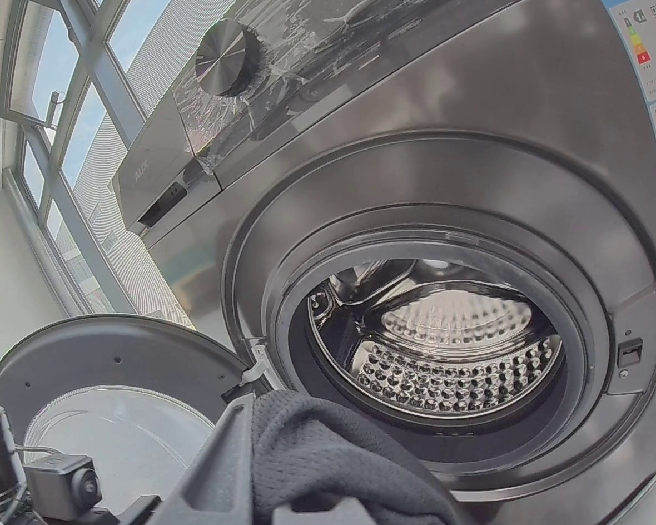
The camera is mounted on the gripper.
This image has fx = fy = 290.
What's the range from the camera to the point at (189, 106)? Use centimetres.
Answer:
21.5 cm.
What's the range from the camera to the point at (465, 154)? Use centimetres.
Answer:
16.9 cm.
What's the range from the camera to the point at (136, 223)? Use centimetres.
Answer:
32.4 cm.
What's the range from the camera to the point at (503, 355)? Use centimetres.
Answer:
50.6 cm.
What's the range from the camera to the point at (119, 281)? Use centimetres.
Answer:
210.9 cm.
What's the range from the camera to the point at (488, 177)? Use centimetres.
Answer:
17.2 cm.
